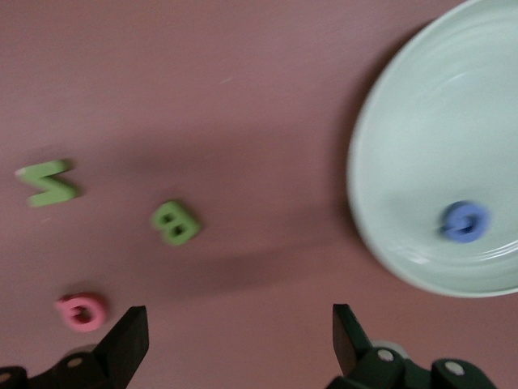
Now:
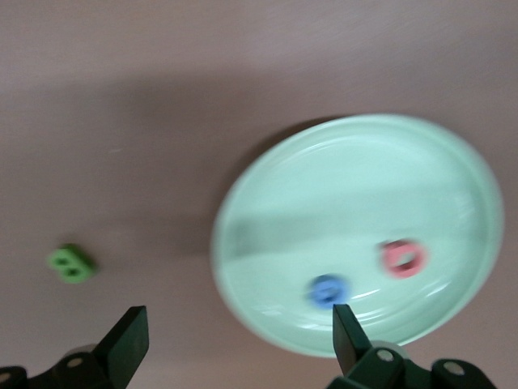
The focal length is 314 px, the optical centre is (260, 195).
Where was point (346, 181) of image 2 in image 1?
[480, 84]
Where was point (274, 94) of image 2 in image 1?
out of view
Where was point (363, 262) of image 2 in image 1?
[502, 180]
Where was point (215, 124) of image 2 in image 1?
[337, 35]
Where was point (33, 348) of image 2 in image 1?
hidden
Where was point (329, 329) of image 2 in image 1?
[469, 267]
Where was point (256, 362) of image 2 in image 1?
[381, 326]
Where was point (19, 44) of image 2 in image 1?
out of view
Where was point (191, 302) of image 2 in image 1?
[308, 256]
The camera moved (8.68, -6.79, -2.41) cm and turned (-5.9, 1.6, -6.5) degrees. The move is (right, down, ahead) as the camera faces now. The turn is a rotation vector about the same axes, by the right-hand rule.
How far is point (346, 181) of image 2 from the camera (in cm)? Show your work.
In image 1: (480, 84)
Lens distortion: small
Without the rotation = (480, 84) rotated by (5.9, -1.6, 6.5) degrees = (488, 75)
Shift in x = 488 - 346 = 142 px
Pixels from centre = 488 - 260 = 228 px
Depth = (focal length × move right - pixels from centre × move ahead) / shift = (314 × 8.68 - 228 × (-2.41)) / 142 = (2725.52 - (-549.48)) / 142 = 3275 / 142 = 23.1 cm
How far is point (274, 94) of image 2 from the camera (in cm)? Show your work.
In image 1: out of view, so can't triangulate
Depth ≈ 20.6 cm
